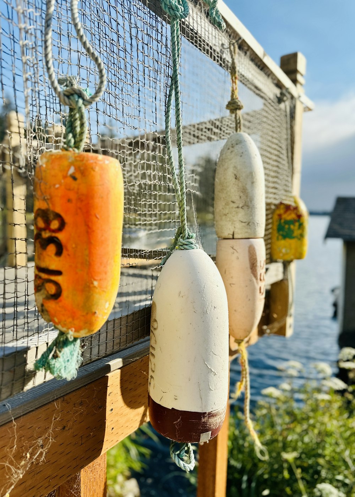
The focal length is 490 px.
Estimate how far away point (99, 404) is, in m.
0.831
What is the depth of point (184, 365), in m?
0.752
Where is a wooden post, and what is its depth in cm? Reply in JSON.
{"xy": [288, 284], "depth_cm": 143.2}
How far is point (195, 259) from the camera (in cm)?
78.1
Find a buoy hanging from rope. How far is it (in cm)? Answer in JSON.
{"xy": [241, 236], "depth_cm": 98.8}
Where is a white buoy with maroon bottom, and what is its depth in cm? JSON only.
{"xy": [188, 348], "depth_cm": 75.2}
